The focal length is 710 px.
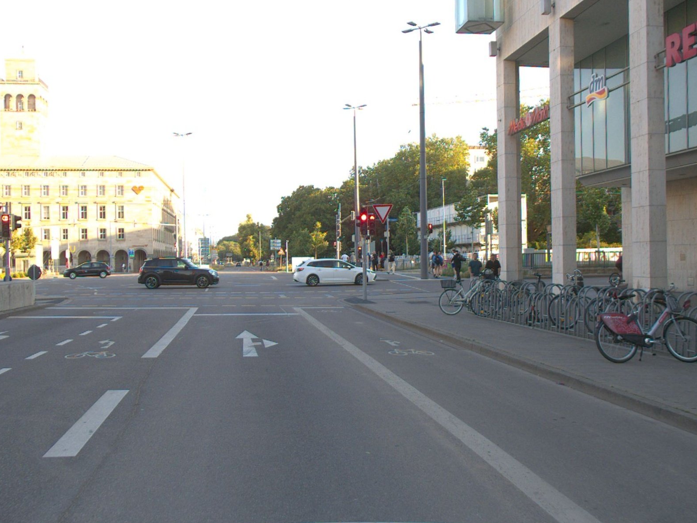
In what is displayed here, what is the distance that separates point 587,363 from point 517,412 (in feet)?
10.6

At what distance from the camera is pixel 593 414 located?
7335 mm

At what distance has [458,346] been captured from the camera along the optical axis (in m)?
13.4

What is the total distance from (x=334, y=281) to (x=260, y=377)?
29.7 m

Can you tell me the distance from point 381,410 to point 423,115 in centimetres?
3776

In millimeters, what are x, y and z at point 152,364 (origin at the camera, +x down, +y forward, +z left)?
(1495, 10815, 2982)

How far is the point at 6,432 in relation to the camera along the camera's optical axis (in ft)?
20.8

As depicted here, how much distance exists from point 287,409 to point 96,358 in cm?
516

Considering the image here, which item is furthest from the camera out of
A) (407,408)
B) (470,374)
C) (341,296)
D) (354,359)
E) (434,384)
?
(341,296)

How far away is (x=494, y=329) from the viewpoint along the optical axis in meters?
15.6

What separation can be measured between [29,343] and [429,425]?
31.7 ft

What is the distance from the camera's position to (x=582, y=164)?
29.6m

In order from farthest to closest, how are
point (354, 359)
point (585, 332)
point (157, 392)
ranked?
point (585, 332) > point (354, 359) > point (157, 392)

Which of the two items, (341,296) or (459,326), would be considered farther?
(341,296)

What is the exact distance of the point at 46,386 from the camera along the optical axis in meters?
8.71

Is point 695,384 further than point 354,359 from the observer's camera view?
No

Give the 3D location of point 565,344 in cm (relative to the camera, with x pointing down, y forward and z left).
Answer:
(141, 1276, -388)

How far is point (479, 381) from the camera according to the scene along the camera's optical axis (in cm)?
933

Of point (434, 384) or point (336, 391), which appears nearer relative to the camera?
point (336, 391)

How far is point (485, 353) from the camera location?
12.3 m

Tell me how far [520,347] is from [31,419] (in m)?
8.02

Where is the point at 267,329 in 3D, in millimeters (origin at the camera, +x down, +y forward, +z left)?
(1538, 16901, 1929)

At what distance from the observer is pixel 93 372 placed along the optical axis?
9.86 meters
